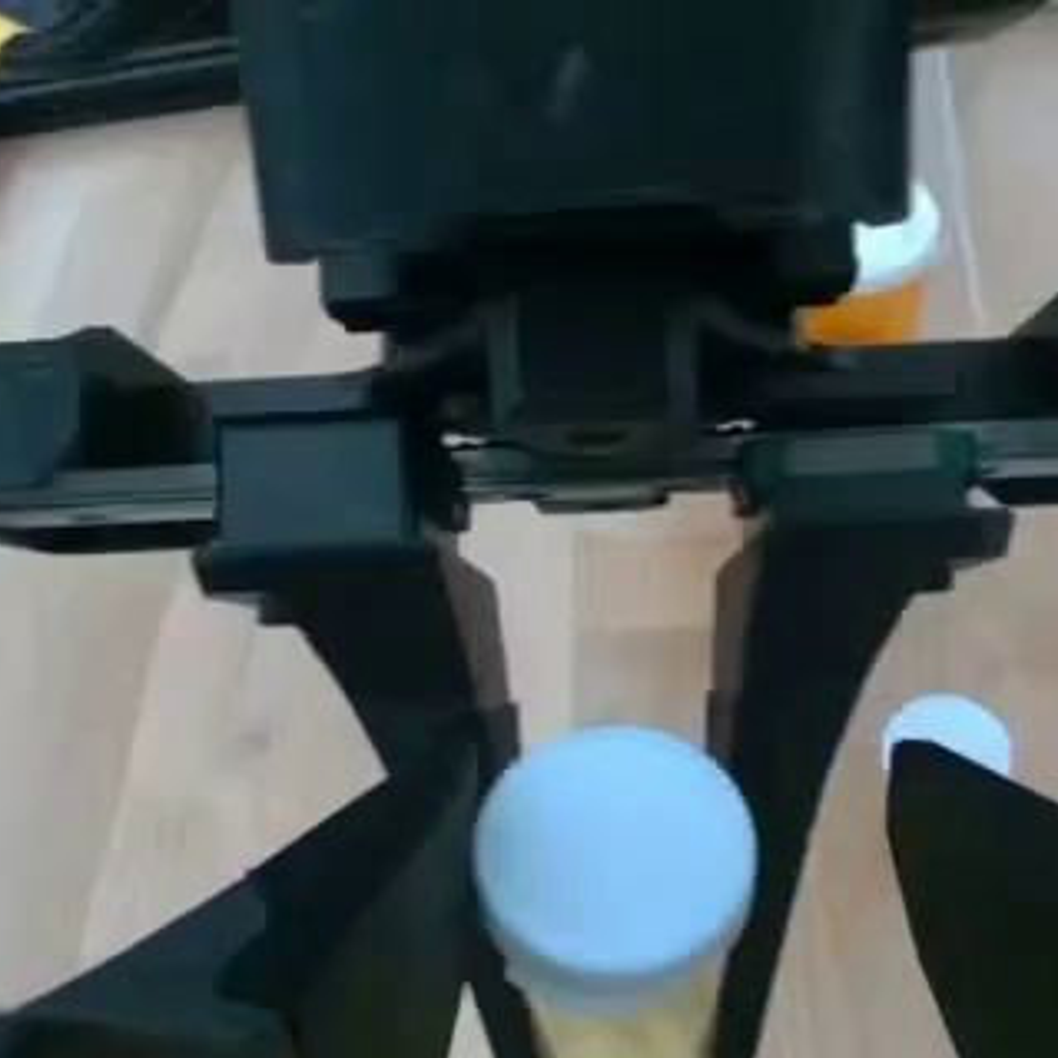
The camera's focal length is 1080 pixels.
[request] Width of the white cap at (x=618, y=824) please.
[reply] Something like 2.5 cm.
[request] Between the pill bottle at (x=873, y=316) and the white cap at (x=618, y=824), which is at greater depth?
[reply] The pill bottle is more distant.
